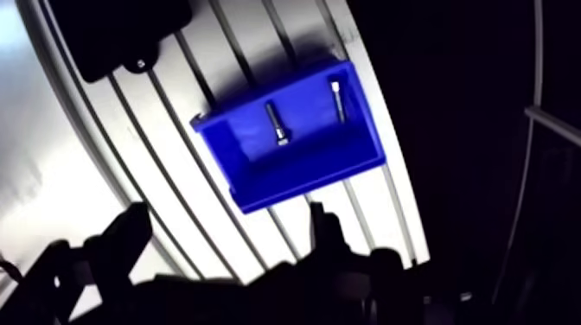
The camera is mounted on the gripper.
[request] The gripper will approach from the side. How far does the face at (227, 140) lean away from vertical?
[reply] 28°
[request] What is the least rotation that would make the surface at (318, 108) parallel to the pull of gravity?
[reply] 88°
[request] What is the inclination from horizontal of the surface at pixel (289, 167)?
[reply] 85°
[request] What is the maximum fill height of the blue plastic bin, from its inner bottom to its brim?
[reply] 2.8 inches
